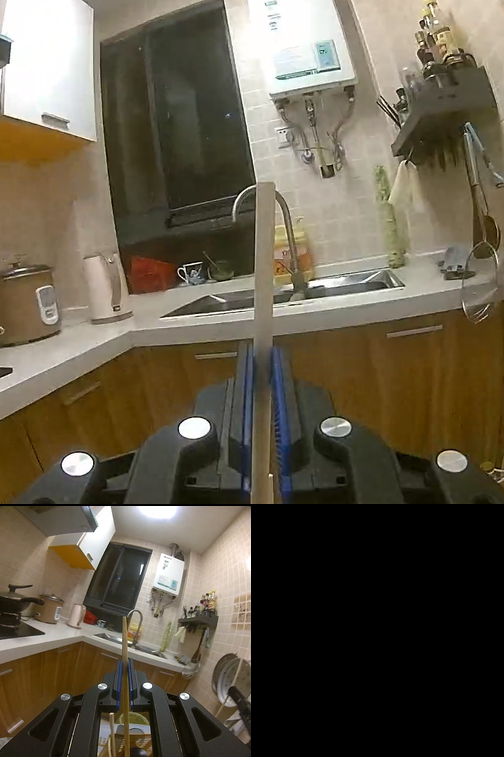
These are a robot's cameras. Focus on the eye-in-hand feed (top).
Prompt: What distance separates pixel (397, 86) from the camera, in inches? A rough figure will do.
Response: 47 in

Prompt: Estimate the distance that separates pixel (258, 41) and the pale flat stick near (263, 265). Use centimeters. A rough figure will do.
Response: 146 cm

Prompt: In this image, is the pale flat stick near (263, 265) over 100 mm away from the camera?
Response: yes

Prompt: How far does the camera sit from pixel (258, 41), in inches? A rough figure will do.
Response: 52 in

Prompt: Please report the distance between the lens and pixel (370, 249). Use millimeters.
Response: 1410 mm

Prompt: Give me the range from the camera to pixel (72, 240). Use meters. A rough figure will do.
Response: 1.44 m

